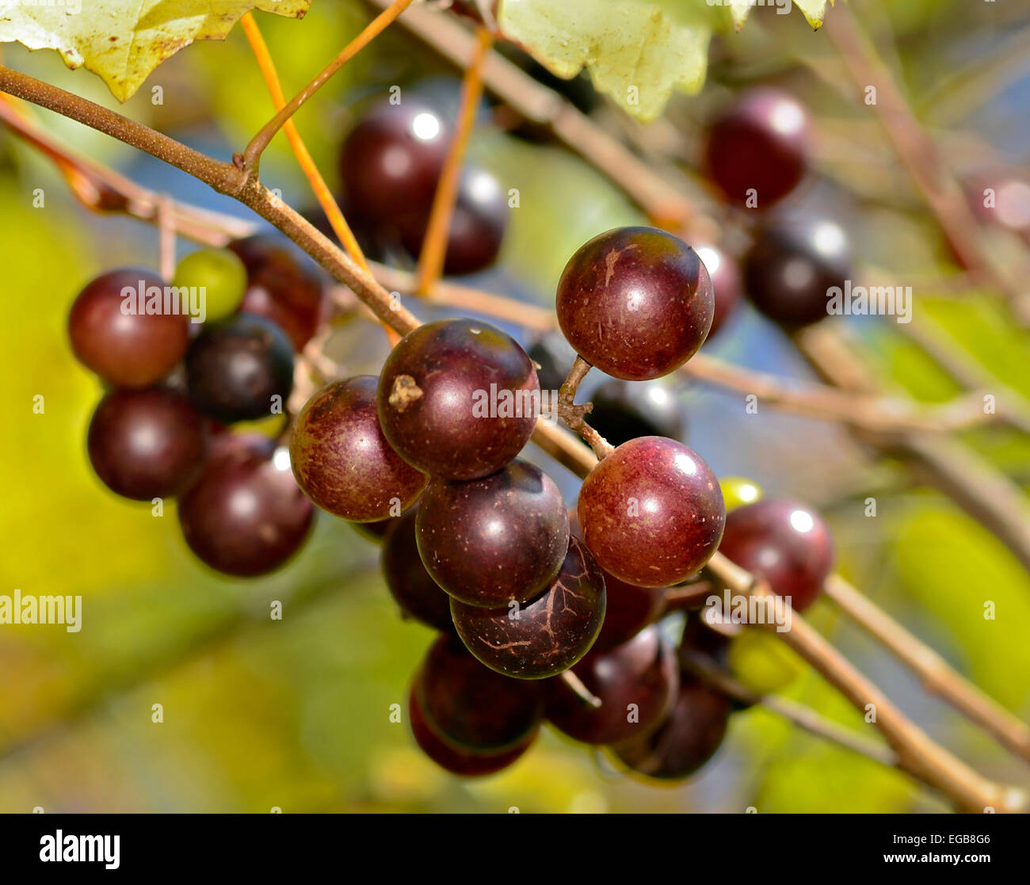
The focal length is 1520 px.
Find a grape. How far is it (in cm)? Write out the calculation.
Position in the image: (457, 398)
Endpoints: (391, 354), (525, 443)
Size in pixels = √((525 - 391)² + (443 - 354)²) = 161 px
True size ≈ 2.0 cm
Distance from the camera = focal length · true size / size in pixels = 1520 · 2.0 / 161 = 18.9 cm
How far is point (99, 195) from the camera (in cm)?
26.8
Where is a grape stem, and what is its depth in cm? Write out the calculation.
Position in the image: (580, 411)
Endpoints: (576, 354), (597, 459)
Size in pixels = √((597 - 576)² + (459 - 354)²) = 107 px
True size ≈ 1.4 cm
Distance from the camera = focal length · true size / size in pixels = 1520 · 1.4 / 107 = 19.9 cm
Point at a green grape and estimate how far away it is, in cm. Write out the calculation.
Position in the image: (762, 661)
Endpoints: (730, 647), (797, 676)
Size in pixels = √((797 - 730)² + (676 - 647)²) = 73 px
True size ≈ 1.3 cm
Distance from the camera = focal length · true size / size in pixels = 1520 · 1.3 / 73 = 27.1 cm
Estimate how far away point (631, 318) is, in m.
0.19
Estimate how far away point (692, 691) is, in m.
0.27
